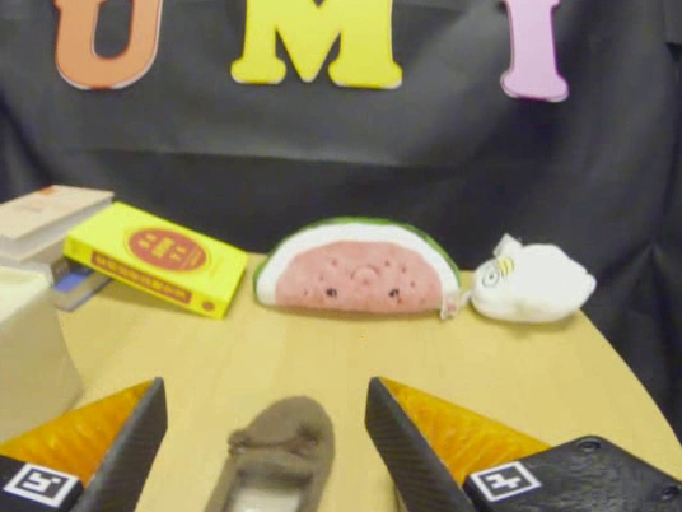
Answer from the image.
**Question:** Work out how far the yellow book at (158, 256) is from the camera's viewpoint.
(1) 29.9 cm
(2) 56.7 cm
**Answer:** 2

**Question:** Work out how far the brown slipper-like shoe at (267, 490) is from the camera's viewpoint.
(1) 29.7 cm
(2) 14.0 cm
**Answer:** 1

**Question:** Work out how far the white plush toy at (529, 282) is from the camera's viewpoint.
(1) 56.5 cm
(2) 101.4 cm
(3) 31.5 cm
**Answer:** 1

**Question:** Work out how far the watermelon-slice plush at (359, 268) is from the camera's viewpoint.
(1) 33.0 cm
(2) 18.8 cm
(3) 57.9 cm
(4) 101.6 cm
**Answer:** 3

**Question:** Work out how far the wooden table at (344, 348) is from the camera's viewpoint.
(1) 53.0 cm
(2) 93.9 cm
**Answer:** 1

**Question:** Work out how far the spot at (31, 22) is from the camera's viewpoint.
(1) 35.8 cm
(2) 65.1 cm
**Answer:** 2

